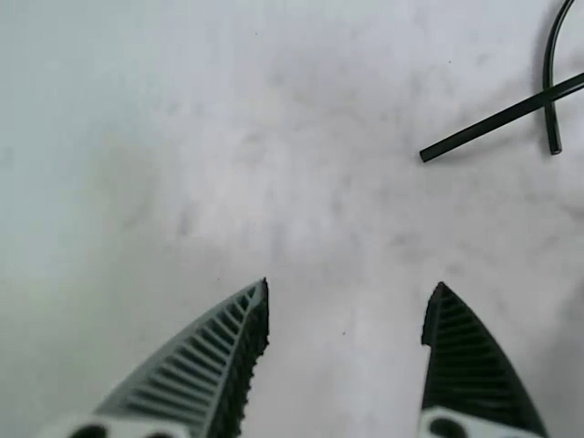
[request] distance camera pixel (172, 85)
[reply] It's roughly 17.4 cm from the lens.
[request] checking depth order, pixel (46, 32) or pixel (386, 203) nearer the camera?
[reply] Closer: pixel (386, 203)
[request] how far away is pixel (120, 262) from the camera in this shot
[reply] Looks like 16.4 cm.
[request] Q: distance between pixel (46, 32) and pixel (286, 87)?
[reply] Approximately 11.6 cm.
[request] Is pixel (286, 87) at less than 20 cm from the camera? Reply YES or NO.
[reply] YES
